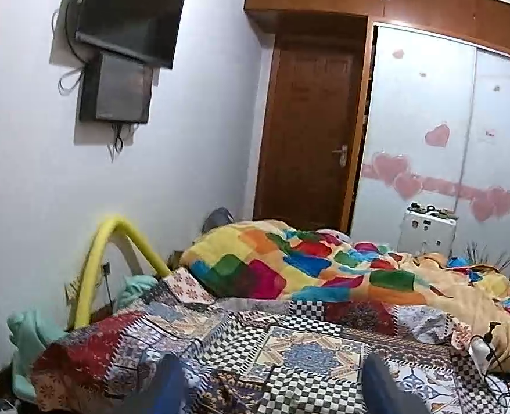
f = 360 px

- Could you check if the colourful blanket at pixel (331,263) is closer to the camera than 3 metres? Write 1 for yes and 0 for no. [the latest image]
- 1
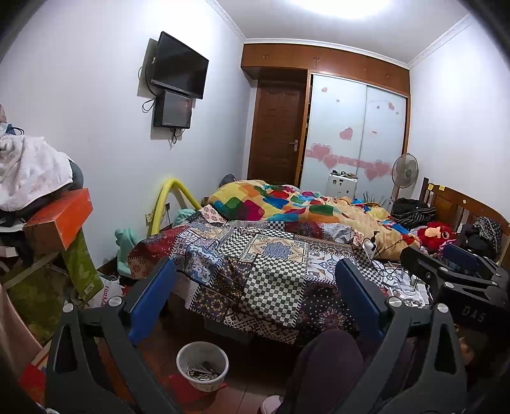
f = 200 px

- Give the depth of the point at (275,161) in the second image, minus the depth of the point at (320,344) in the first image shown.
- 2.54 metres
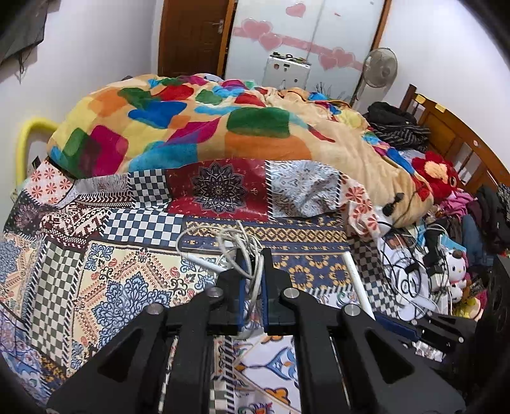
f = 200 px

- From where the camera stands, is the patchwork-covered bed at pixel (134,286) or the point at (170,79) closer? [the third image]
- the patchwork-covered bed at pixel (134,286)
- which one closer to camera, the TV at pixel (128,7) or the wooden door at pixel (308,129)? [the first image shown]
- the TV
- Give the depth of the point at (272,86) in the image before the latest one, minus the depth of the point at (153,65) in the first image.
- 1.32 metres
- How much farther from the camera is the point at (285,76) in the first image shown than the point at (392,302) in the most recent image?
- 2.94 metres
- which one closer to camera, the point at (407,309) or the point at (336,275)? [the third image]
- the point at (336,275)
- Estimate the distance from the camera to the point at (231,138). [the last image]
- approx. 0.37 metres
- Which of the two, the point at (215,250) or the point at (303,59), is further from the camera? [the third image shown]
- the point at (303,59)
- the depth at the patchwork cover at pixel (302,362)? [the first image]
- approx. 0.69 metres
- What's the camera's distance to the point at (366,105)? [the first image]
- approx. 2.48 metres
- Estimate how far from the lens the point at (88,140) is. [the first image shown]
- approx. 1.40 metres
